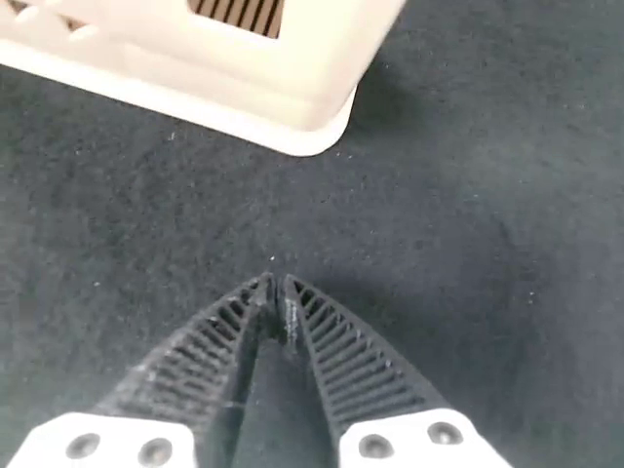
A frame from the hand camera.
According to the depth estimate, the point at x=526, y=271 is 164 mm from the camera.
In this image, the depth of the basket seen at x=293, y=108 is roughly 131 mm.
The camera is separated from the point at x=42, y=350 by 133 mm.
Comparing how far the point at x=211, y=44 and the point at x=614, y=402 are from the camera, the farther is the point at x=614, y=402.
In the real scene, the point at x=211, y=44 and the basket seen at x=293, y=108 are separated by 31 mm, point to point.
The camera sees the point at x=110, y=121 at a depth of 149 mm.
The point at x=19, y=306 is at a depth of 134 mm.
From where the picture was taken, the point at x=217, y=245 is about 147 mm away.
